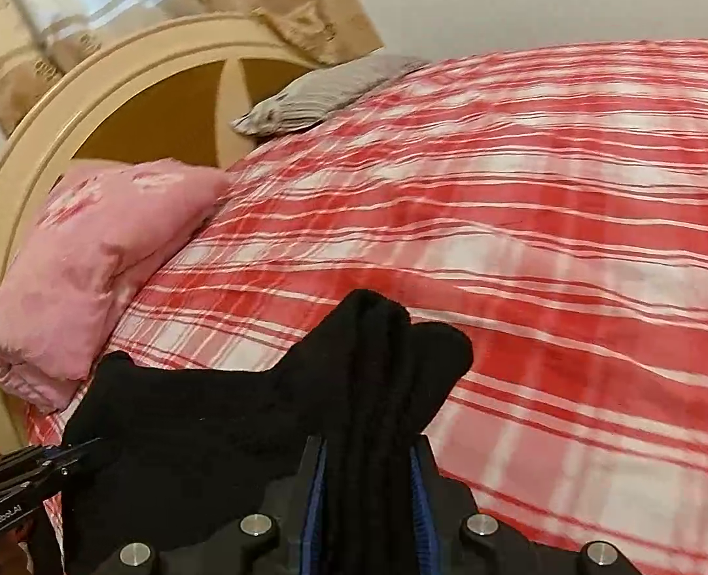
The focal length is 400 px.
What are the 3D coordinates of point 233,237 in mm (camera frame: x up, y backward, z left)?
(84, -625, 193)

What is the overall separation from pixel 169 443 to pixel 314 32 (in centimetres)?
154.0

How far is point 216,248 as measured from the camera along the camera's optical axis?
629 mm

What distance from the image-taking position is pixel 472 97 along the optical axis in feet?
2.311

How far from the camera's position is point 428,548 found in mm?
68

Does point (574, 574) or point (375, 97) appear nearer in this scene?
point (574, 574)

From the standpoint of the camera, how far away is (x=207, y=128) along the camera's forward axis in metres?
1.110

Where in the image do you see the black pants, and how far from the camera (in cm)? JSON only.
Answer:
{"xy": [202, 435], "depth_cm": 18.3}

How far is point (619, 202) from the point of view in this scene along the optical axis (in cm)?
31.0

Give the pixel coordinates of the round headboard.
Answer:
(32, 166)

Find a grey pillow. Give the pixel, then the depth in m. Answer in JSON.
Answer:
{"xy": [320, 93], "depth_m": 1.089}

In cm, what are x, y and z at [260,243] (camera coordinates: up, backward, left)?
(6.4, -55.7, 13.2)

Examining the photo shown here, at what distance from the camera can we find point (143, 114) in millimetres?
949

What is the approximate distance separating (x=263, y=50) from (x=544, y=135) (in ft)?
3.727

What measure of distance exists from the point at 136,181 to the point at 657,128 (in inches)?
33.38

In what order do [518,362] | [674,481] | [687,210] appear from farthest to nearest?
[687,210] → [518,362] → [674,481]

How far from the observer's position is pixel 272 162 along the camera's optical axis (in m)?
0.912

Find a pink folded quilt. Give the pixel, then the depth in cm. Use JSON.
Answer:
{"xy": [97, 271], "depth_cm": 54.7}

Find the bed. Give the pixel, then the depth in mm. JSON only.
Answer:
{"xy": [654, 258], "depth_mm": 246}

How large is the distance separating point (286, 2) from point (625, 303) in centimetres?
158.1

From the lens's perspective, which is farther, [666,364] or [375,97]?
[375,97]

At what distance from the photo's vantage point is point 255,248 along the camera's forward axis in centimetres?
55.2
